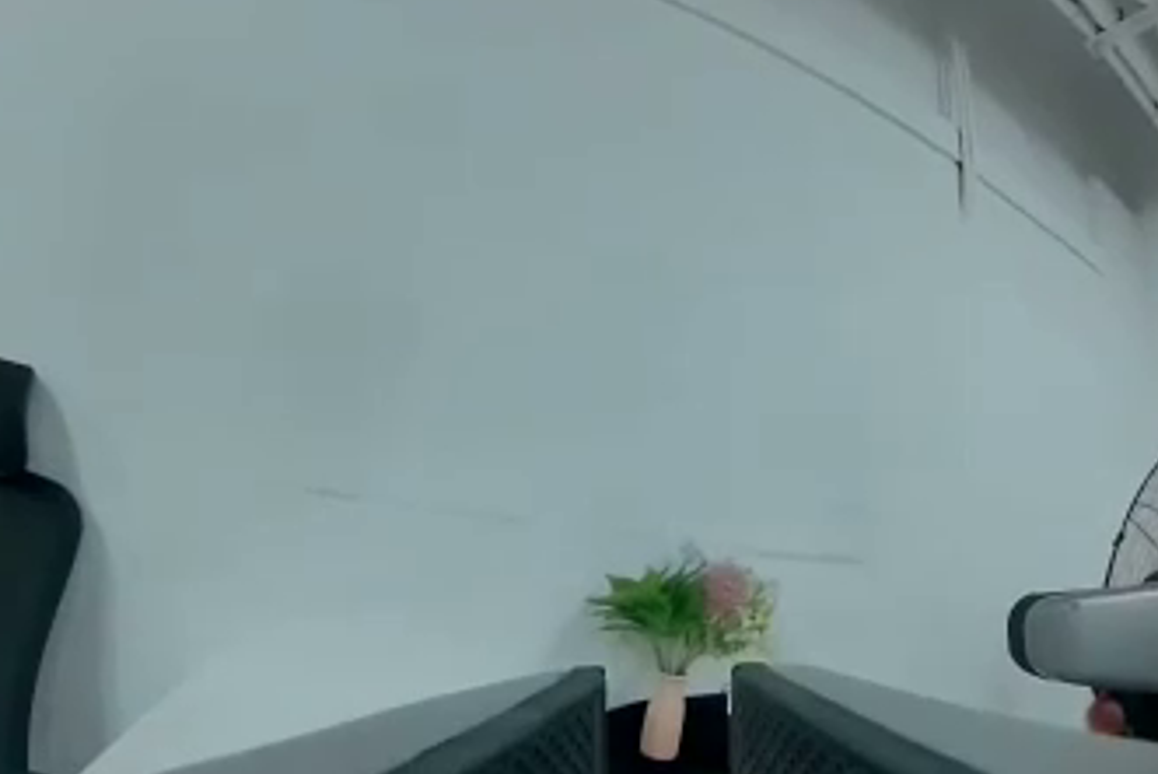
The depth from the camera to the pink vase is 27 inches.
